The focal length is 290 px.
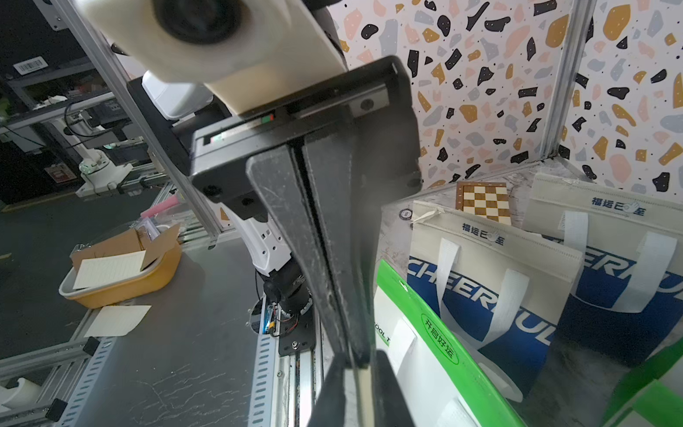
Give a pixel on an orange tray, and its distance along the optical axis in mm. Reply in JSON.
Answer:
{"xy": [147, 287], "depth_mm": 745}

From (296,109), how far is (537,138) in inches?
36.68

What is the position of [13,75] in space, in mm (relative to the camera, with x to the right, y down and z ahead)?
(-700, -277, 662)

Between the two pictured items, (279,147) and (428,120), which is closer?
(279,147)

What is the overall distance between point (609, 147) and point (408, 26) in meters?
0.546

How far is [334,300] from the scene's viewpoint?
97mm

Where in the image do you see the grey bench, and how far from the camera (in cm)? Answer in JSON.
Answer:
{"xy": [184, 393], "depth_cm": 56.8}

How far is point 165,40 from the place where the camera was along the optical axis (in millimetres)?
65

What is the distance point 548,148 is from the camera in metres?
0.814

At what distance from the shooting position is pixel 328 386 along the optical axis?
0.259ft

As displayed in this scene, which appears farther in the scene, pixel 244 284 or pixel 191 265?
pixel 191 265

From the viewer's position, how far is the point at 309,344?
568 millimetres

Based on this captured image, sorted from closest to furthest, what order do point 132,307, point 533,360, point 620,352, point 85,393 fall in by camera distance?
point 533,360 → point 620,352 → point 85,393 → point 132,307

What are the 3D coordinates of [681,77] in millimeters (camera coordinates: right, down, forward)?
(610, -226, 473)

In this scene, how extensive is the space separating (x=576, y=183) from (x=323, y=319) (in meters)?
0.405

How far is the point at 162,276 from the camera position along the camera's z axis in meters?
0.751

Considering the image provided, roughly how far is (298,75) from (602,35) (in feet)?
2.720

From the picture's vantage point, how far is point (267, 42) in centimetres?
7.1

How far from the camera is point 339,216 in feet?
0.331
